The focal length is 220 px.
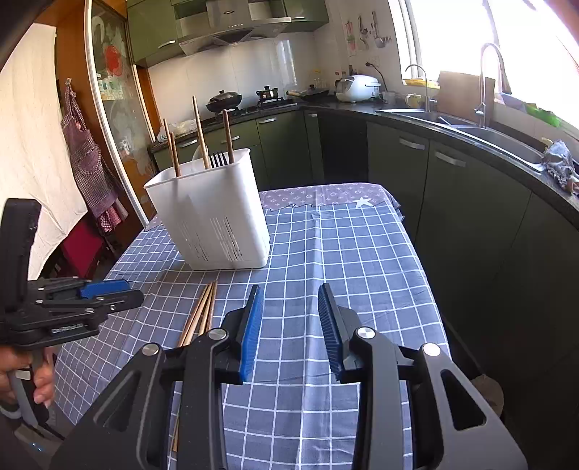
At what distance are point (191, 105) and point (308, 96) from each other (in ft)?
3.625

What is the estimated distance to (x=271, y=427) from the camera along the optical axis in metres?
0.146

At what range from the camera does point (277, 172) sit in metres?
1.861

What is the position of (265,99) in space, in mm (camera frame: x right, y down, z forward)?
(-191, -1224, 1677)

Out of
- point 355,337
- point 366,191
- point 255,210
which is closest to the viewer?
point 355,337

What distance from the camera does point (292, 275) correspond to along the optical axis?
0.291 metres

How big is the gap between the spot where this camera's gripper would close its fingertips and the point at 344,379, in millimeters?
67

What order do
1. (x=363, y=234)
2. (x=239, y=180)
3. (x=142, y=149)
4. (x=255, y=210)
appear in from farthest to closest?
(x=142, y=149) > (x=363, y=234) > (x=255, y=210) > (x=239, y=180)

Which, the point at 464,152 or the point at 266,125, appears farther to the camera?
the point at 266,125

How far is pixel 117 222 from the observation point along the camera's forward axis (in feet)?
3.704

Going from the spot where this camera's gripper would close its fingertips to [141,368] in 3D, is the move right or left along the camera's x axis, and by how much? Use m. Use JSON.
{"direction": "left", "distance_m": 0.050}

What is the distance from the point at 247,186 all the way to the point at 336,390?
0.759 ft

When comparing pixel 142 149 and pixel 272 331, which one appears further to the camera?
pixel 142 149

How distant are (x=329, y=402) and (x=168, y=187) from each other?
0.938 ft

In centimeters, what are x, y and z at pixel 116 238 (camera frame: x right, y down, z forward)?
(-120.7, 0.1, 123.7)

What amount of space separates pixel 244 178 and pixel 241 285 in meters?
0.142

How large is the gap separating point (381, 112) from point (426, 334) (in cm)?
96.7

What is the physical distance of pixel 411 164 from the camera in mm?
722

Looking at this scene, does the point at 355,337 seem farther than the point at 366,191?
No

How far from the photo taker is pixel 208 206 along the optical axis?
0.250 metres

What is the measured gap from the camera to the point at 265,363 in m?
0.201

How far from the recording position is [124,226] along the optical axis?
1.189 metres

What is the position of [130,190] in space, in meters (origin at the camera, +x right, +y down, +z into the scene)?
(-0.909, -0.278, 1.039)

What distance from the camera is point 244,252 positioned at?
11.61 inches

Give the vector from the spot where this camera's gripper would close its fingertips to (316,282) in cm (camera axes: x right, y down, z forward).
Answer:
(3.5, 1.9, 14.6)

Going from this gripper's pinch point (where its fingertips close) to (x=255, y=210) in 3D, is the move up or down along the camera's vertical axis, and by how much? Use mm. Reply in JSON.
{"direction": "up", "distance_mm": 71}

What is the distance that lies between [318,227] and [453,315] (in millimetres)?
772
